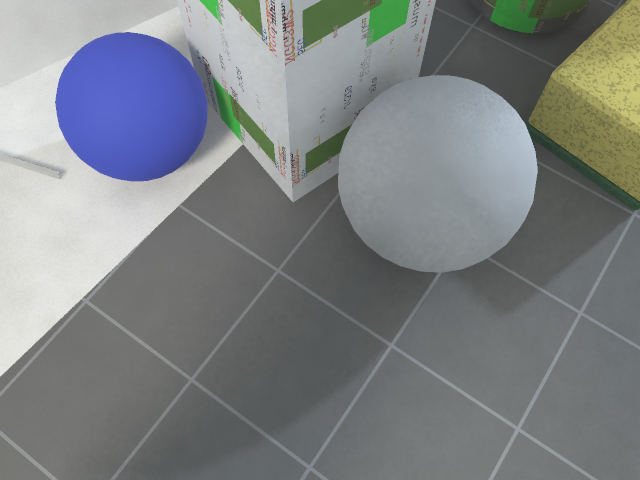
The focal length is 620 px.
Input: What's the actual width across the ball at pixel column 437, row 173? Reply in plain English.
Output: Probably around 6.5 cm.
